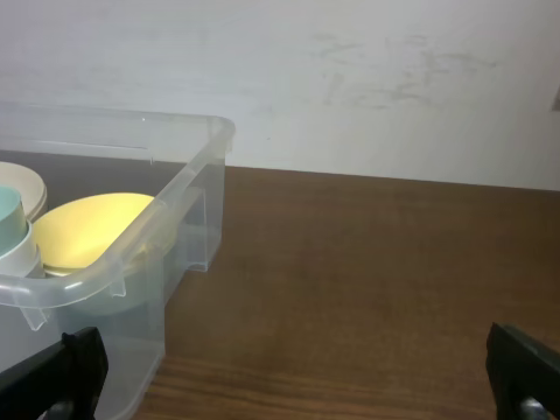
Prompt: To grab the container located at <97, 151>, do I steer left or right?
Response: left

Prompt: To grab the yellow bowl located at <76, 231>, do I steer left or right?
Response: left

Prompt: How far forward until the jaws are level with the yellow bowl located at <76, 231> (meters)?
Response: Roughly 0.239 m ahead of the tips.

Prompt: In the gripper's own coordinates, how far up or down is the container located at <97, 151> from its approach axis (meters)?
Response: The TCP, moving up or down in the gripper's frame to center on the container located at <97, 151>, needs to go 0.046 m down.

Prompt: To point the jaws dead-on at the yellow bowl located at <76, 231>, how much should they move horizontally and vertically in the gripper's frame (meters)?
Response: The gripper should go 0.199 m left and 0.095 m down.

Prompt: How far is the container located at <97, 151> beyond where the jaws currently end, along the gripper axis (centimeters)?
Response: 33.9 cm forward.

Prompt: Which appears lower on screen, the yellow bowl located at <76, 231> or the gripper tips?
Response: The gripper tips are lower in the shot.

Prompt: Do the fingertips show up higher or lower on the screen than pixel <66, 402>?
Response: In the image, the fingertips appear higher than pixel <66, 402>.

